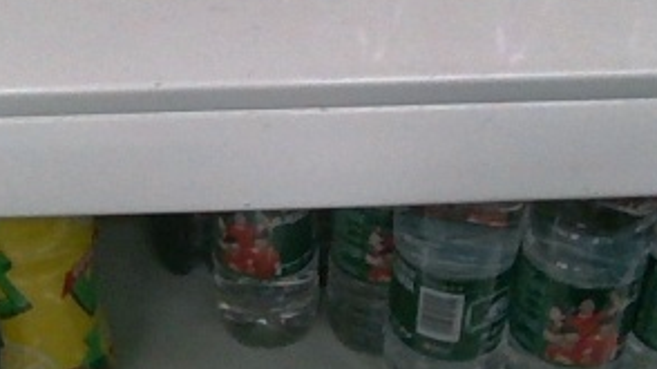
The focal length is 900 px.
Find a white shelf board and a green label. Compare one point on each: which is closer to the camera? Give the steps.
White shelf board: at (83, 10), depth ≈ 28.6 cm
Green label: at (445, 316), depth ≈ 45.2 cm
Depths: 28.6 < 45.2
Answer: white shelf board
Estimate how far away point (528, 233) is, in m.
0.447
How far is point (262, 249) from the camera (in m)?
0.513
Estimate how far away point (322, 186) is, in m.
0.253
